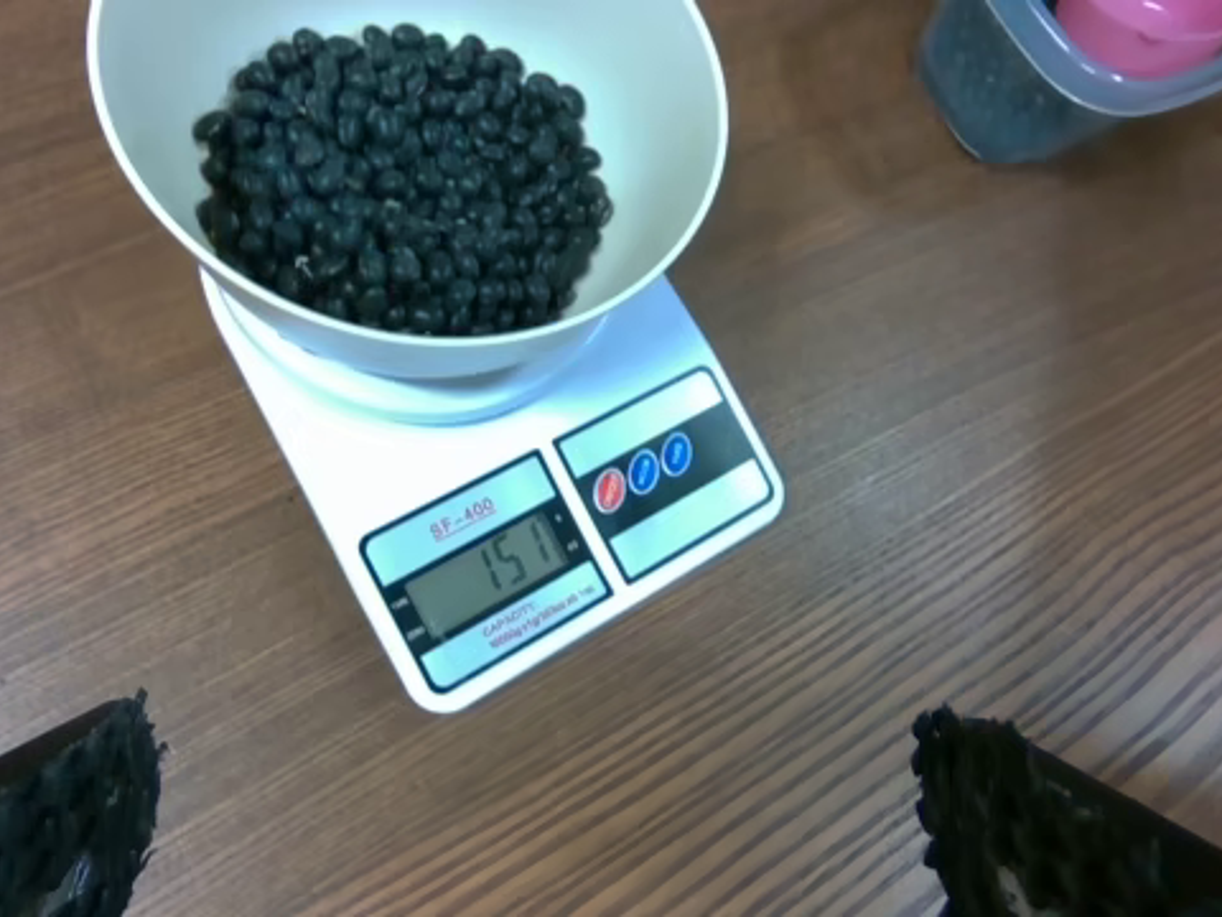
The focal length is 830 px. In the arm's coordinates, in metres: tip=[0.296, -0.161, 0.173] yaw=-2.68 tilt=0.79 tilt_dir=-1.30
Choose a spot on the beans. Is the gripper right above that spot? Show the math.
Beans: at (408, 177)
Spot straight below the gripper: (447, 734)
Gap right in the image ≈ -0.024 m
Gap up in the image ≈ 0.169 m
Image right, in the arm's axes = (cos(yaw), sin(yaw)) = (cos(-2.68), sin(-2.68)) = (-0.895, -0.445)
Image up, in the arm's axes = (-sin(yaw), cos(yaw)) = (0.445, -0.895)
Move = gap right × image right + gap up × image up = -0.024 × (-0.895, -0.445) + 0.169 × (0.445, -0.895) = (0.097, -0.141) m
Goal = tip + move = (0.296, -0.161) + (0.097, -0.141) = (0.393, -0.302) m
Distance to move = √(0.097² + (-0.141)²) = 0.171 m
Lined up (within 0.02 m)? 0.171 ≥ 0.02, so no
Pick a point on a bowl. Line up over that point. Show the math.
Bowl: at (686, 177)
Spot straight below the gripper: (447, 734)
Gap right in the image ≈ 0.056 m
Gap up in the image ≈ 0.155 m
Image right, in the arm's axes = (cos(yaw), sin(yaw)) = (cos(-2.68), sin(-2.68)) = (-0.895, -0.445)
Image up, in the arm's axes = (-sin(yaw), cos(yaw)) = (0.445, -0.895)
Move = gap right × image right + gap up × image up = 0.056 × (-0.895, -0.445) + 0.155 × (0.445, -0.895) = (0.019, -0.164) m
Goal = tip + move = (0.296, -0.161) + (0.019, -0.164) = (0.315, -0.325) m
Distance to move = √(0.019² + (-0.164)²) = 0.165 m
Lined up to begin with (within 0.02 m)? 0.165 ≥ 0.02, so no
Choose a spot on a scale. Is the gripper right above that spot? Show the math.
Scale: at (505, 566)
Spot straight below the gripper: (447, 734)
Gap right in the image ≈ 0.015 m
Gap up in the image ≈ 0.052 m
Image right, in the arm's axes = (cos(yaw), sin(yaw)) = (cos(-2.68), sin(-2.68)) = (-0.895, -0.445)
Image up, in the arm's axes = (-sin(yaw), cos(yaw)) = (0.445, -0.895)
Move = gap right × image right + gap up × image up = 0.015 × (-0.895, -0.445) + 0.052 × (0.445, -0.895) = (0.010, -0.053) m
Goal = tip + move = (0.296, -0.161) + (0.010, -0.053) = (0.306, -0.214) m
Distance to move = √(0.010² + (-0.053)²) = 0.054 m
Lined up (within 0.02 m)? 0.054 ≥ 0.02, so no
